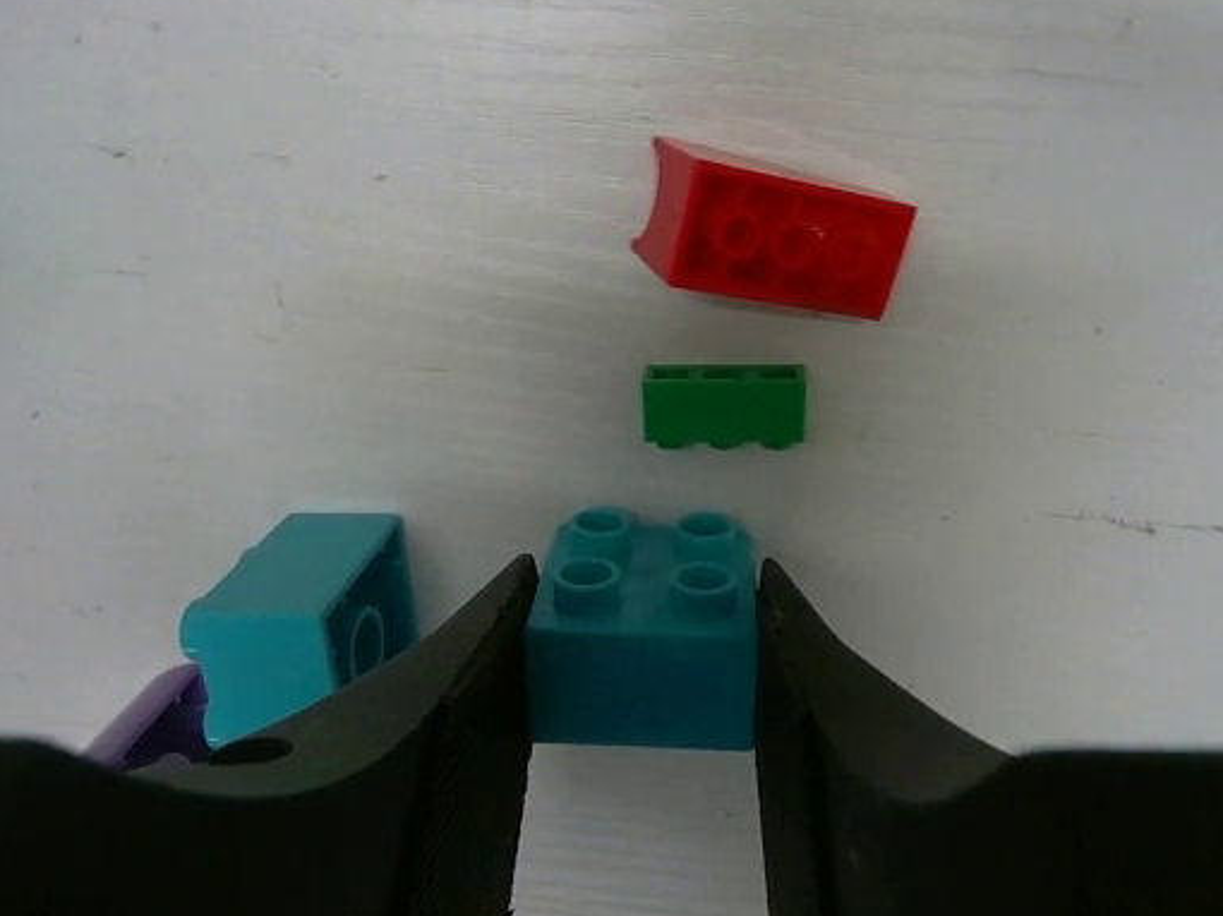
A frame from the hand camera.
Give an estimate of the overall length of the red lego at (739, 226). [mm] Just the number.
34
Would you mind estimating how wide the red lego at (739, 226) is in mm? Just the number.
17
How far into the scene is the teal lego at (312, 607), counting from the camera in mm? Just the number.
128
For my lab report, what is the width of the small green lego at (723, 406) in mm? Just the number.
12
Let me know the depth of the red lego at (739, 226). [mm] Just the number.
119
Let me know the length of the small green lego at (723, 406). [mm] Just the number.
23
